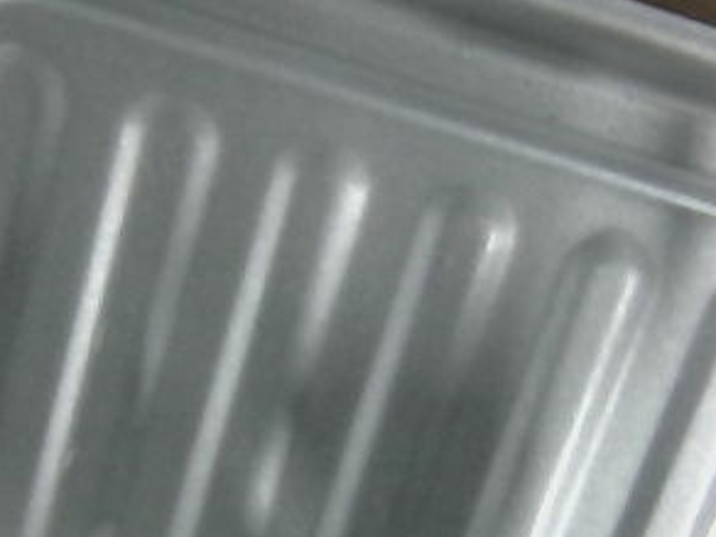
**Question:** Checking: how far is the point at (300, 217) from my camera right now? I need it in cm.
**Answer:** 14.8 cm

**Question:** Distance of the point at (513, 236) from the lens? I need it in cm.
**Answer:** 14.8 cm

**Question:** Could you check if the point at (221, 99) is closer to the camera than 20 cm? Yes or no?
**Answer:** yes

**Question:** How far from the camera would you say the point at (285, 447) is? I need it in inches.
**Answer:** 6.1 in

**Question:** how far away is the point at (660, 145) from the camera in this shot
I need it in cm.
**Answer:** 14.5 cm

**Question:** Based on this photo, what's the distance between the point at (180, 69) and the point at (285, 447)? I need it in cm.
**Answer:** 5.2 cm

